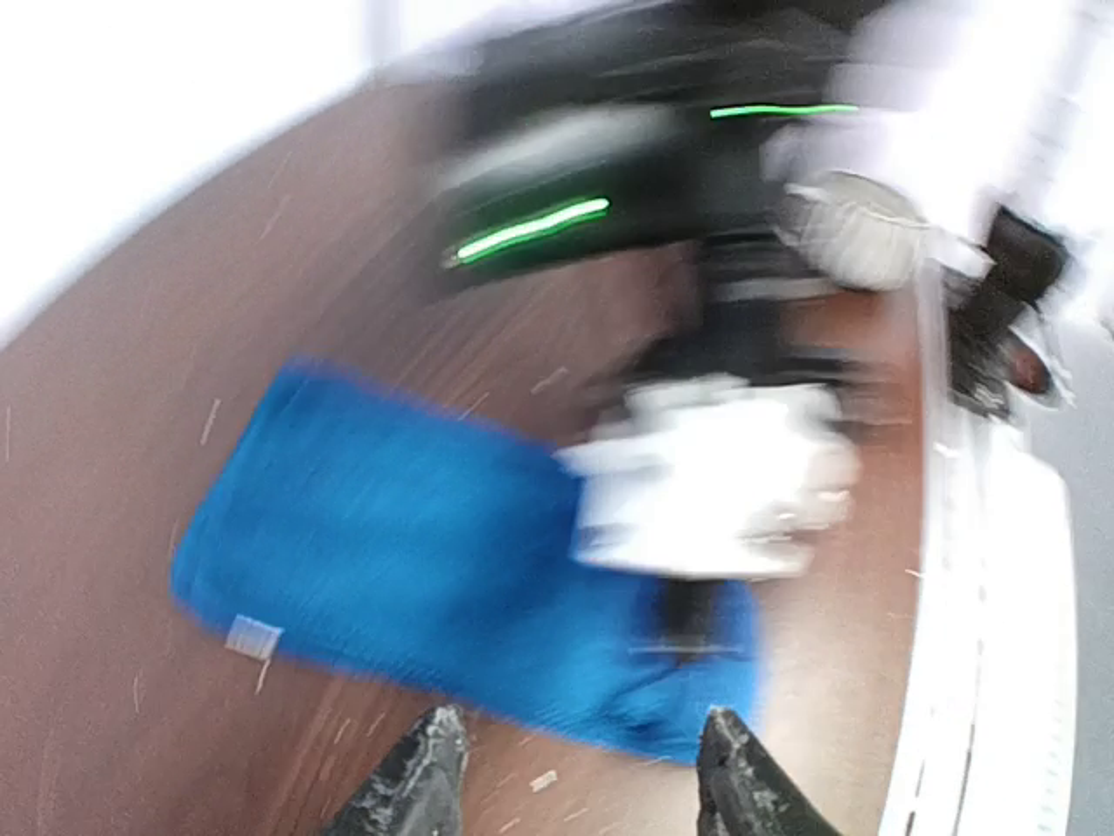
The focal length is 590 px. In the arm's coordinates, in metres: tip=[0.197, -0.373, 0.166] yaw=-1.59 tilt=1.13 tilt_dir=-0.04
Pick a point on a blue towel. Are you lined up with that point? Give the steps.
Blue towel: at (395, 532)
Where the gripper would land, going straight down: (556, 804)
Error right in the image ≈ -0.081 m
Error up in the image ≈ 0.120 m
Image right, in the arm's axes = (cos(yaw), sin(yaw)) = (cos(-1.59), sin(-1.59)) = (-0.019, -1.000)
Image up, in the arm's axes = (-sin(yaw), cos(yaw)) = (1.000, -0.019)
Move = error right × image right + error up × image up = -0.081 × (-0.019, -1.000) + 0.120 × (1.000, -0.019) = (0.122, 0.079) m
Target = tip + move = (0.197, -0.373) + (0.122, 0.079) = (0.319, -0.294) m
Length of the move = √(0.122² + 0.079²) = 0.145 m
Lined up (within 0.02 m)? 0.145 ≥ 0.02, so no
